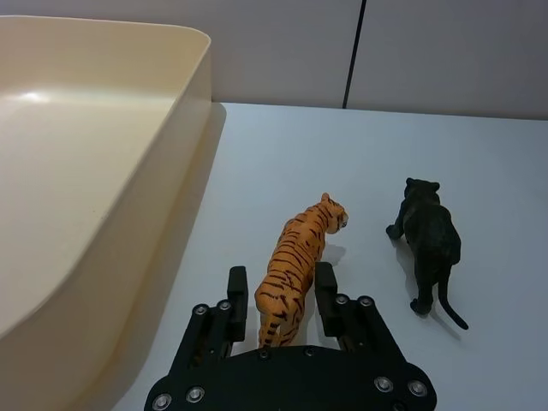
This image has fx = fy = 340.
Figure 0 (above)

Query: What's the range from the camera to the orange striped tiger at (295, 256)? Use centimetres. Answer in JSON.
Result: {"result_cm": 16.9}
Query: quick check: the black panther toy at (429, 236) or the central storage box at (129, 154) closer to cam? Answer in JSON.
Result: {"result": "black panther toy"}
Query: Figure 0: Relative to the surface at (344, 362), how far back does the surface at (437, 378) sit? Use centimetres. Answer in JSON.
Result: {"result_cm": 7.7}
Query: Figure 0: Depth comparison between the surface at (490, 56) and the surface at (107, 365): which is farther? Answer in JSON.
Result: {"result": "surface at (490, 56)"}
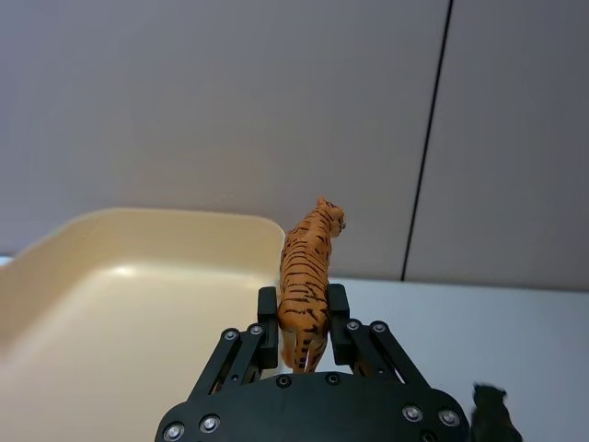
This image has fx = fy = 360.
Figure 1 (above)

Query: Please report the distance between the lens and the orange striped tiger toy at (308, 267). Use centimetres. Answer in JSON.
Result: {"result_cm": 16.8}
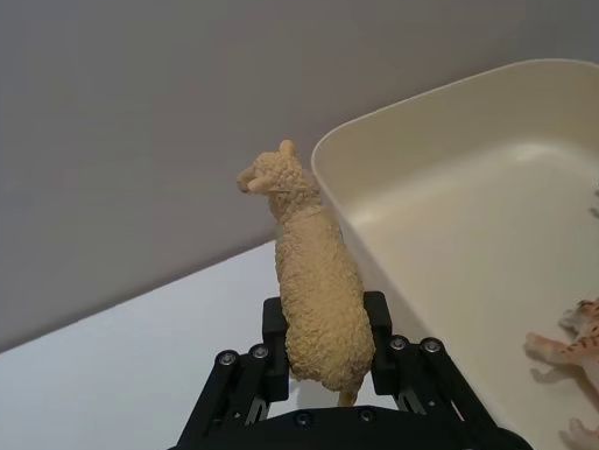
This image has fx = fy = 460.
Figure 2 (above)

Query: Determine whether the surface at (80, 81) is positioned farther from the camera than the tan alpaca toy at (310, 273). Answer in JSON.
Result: {"result": true}
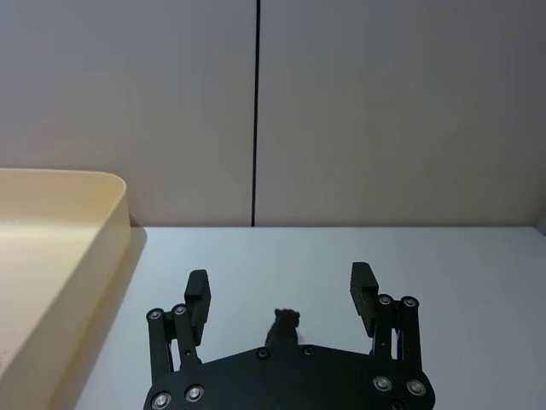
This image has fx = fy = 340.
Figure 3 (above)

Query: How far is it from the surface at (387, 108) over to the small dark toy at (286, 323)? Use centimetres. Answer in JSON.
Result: {"result_cm": 26.7}
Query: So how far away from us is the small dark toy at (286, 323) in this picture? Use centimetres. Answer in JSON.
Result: {"result_cm": 28.0}
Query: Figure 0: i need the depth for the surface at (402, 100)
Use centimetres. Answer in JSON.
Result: {"result_cm": 39.4}
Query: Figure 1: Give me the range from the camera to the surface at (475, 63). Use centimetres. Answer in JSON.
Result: {"result_cm": 32.9}
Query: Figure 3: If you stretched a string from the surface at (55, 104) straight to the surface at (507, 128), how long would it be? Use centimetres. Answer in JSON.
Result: {"result_cm": 53.0}
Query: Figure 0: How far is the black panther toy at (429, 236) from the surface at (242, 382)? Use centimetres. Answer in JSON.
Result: {"result_cm": 13.1}
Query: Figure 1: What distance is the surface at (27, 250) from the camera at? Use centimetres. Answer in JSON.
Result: {"result_cm": 34.9}
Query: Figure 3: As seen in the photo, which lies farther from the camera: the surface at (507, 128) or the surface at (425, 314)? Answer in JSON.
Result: {"result": "surface at (507, 128)"}
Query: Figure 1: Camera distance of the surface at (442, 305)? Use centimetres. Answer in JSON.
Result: {"result_cm": 41.5}
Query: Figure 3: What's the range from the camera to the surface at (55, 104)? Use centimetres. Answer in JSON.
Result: {"result_cm": 36.4}
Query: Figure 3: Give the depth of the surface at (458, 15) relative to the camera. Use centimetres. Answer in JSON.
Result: {"result_cm": 33.9}
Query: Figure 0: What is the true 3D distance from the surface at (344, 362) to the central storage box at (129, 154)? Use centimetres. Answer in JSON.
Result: {"result_cm": 28.0}
